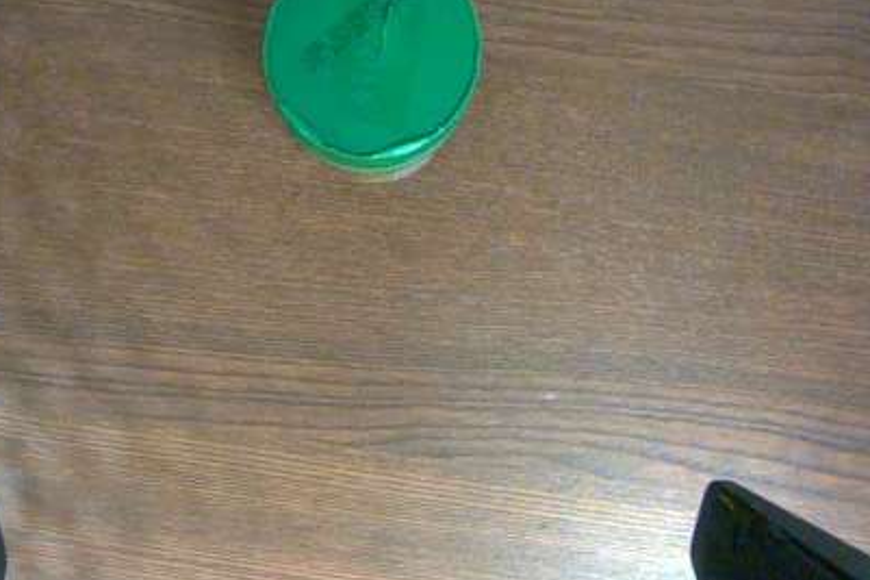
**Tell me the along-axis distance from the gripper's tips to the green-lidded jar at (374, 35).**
~0.15 m

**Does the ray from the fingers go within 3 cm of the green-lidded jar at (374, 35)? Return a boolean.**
false

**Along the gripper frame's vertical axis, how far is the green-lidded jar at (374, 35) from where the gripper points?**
up by 0.04 m

